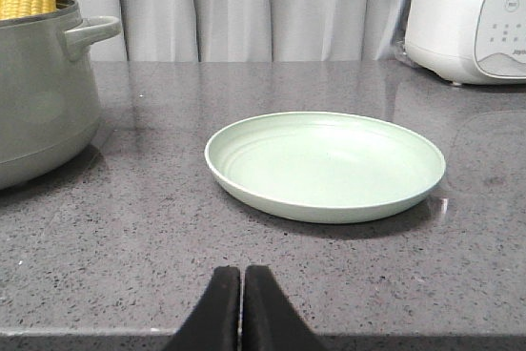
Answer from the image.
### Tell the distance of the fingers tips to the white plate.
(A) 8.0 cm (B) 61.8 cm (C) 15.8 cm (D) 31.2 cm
D

